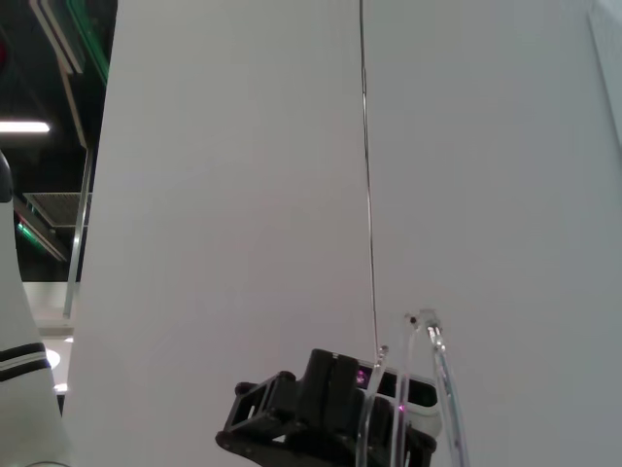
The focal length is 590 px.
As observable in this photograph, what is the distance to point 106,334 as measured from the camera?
758mm

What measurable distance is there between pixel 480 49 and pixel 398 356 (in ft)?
1.529

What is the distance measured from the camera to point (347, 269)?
0.798 metres

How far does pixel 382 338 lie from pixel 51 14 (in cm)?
300.3

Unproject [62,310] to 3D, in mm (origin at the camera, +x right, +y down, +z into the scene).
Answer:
(-2137, 638, 4973)

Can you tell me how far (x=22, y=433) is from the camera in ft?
1.334

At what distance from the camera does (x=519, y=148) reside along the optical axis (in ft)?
2.755

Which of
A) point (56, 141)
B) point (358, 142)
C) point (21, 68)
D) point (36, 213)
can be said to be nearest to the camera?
point (358, 142)

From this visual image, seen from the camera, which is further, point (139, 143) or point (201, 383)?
point (139, 143)

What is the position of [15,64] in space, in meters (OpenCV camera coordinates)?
(-1.749, -0.982, 3.431)

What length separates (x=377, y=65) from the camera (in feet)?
2.854

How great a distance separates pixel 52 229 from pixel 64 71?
2.224 metres

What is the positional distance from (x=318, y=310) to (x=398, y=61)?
0.386 metres

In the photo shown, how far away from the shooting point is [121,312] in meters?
0.769

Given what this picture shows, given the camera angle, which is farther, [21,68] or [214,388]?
[21,68]

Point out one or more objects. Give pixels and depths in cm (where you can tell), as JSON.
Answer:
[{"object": "wall", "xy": [243, 194], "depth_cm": 82.8}, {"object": "clear glasses", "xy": [449, 394]}]

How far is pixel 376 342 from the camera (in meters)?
0.767

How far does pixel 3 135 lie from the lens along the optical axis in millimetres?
4042
